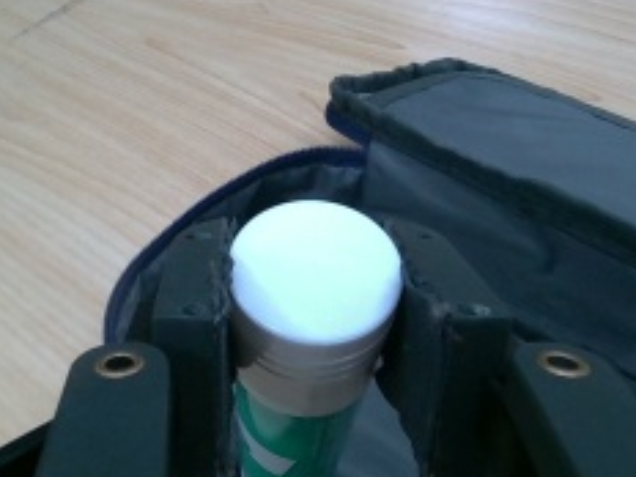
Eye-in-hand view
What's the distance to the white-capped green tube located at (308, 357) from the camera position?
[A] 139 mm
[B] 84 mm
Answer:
B
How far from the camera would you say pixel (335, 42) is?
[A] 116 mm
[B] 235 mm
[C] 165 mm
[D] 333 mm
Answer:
D
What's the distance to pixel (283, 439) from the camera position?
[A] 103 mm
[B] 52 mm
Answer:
A
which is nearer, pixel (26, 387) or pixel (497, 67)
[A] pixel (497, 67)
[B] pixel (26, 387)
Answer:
B
